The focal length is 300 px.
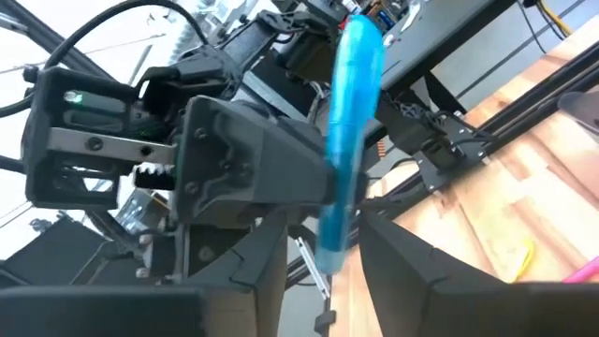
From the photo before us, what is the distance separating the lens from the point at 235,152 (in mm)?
143

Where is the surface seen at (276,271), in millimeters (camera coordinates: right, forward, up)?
(-5, 76, -25)

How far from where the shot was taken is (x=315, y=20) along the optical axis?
0.43 m

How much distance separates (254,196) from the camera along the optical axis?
0.12 metres

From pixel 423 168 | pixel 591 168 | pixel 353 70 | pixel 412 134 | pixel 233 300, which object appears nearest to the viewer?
pixel 233 300

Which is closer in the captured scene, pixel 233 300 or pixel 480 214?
pixel 233 300

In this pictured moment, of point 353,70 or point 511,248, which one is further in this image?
point 511,248

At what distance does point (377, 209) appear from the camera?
2.180 ft

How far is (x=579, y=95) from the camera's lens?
0.40 meters

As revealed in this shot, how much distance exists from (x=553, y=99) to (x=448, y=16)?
1.379ft

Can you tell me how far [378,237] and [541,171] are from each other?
1.681ft

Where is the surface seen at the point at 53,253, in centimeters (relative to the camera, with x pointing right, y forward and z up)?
(-147.2, 181.5, -50.3)

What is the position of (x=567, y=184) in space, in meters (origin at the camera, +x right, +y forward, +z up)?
(0.374, 0.413, -0.020)

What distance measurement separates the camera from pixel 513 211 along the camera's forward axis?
1.483 ft

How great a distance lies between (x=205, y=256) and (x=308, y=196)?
0.10 metres

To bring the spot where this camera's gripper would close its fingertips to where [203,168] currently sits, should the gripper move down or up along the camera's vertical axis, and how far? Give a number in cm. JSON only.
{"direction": "up", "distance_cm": 2.0}

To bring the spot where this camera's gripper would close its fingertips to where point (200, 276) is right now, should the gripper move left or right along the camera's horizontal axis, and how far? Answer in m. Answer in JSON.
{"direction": "left", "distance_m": 0.030}

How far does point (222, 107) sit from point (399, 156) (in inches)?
29.92

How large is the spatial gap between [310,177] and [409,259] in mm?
46

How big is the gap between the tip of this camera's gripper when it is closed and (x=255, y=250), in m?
0.04

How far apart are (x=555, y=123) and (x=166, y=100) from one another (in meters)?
0.59

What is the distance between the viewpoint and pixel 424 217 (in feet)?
1.96

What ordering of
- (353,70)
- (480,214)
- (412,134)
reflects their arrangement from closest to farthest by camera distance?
(353,70), (480,214), (412,134)

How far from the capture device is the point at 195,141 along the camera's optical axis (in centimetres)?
13.9

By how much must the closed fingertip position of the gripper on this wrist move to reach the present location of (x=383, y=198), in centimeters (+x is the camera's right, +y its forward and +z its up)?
(17.9, 55.3, -4.4)

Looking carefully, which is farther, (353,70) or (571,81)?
(571,81)

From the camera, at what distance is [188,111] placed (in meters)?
0.14
